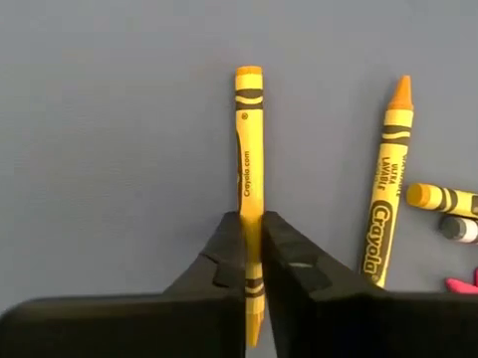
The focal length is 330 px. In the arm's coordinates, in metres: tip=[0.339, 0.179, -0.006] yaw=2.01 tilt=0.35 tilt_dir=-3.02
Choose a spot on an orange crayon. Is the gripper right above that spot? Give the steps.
Orange crayon: at (388, 179)
Where the gripper would land: (253, 234)
Gap right in the picture ≈ 0.044 m
Gap up in the picture ≈ 0.018 m
Picture right, in the arm's axes = (cos(yaw), sin(yaw)) = (cos(2.01), sin(2.01)) = (-0.425, 0.905)
Picture up, in the arm's axes = (-sin(yaw), cos(yaw)) = (-0.905, -0.425)
Move = gap right * picture right + gap up * picture up = 0.044 * (-0.425, 0.905) + 0.018 * (-0.905, -0.425) = (-0.035, 0.032) m
Goal = tip + move = (0.339, 0.179) + (-0.035, 0.032) = (0.304, 0.211) m
Length of the move = sqrt((-0.035)^2 + 0.032^2) = 0.047 m
Lined up (within 0.02 m)? 0.047 >= 0.02, so no
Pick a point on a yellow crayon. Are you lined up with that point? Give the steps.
Yellow crayon: at (249, 139)
Where the gripper would land: (253, 234)
Gap right in the picture ≈ -0.003 m
Gap up in the picture ≈ 0.030 m
Picture right, in the arm's axes = (cos(yaw), sin(yaw)) = (cos(2.01), sin(2.01)) = (-0.425, 0.905)
Picture up, in the arm's axes = (-sin(yaw), cos(yaw)) = (-0.905, -0.425)
Move = gap right * picture right + gap up * picture up = -0.003 * (-0.425, 0.905) + 0.030 * (-0.905, -0.425) = (-0.026, -0.015) m
Goal = tip + move = (0.339, 0.179) + (-0.026, -0.015) = (0.313, 0.164) m
Length of the move = sqrt((-0.026)^2 + (-0.015)^2) = 0.030 m
Lined up (within 0.02 m)? 0.030 >= 0.02, so no
